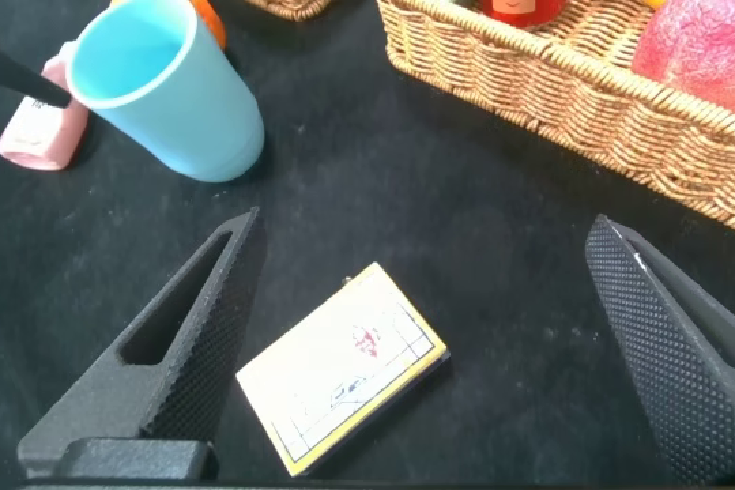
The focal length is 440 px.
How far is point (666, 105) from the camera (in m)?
0.187
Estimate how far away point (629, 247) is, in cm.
10.6
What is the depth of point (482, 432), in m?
0.214
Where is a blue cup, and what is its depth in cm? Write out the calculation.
Pixel: (183, 102)
Endpoints: (136, 141), (212, 37)
Span in pixels = sqrt((212 - 136)^2 + (141 - 37)^2) = 129 px
Real span ≈ 7.3 cm
Distance = focal length * real span / span in pixels = 440 * 7.3 / 129 = 24.9 cm
